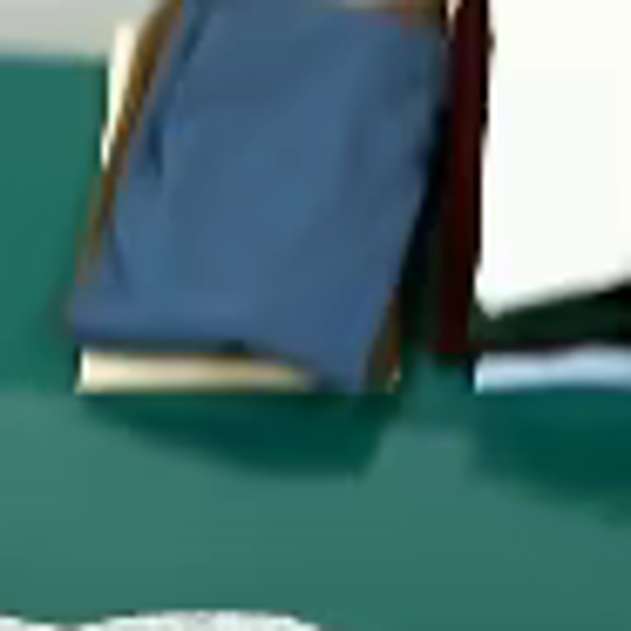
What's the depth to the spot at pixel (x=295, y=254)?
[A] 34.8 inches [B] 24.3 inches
A
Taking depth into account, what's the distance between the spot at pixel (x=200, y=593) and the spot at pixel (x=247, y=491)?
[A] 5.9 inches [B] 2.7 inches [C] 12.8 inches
B
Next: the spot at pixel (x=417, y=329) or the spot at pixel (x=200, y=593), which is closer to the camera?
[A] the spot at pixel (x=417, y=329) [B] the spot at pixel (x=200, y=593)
B
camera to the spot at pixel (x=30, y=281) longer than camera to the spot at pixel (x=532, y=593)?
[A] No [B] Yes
B
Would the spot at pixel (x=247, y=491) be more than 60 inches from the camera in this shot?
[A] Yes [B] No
B
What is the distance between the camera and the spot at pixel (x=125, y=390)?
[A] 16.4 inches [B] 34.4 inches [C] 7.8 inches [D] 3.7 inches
B
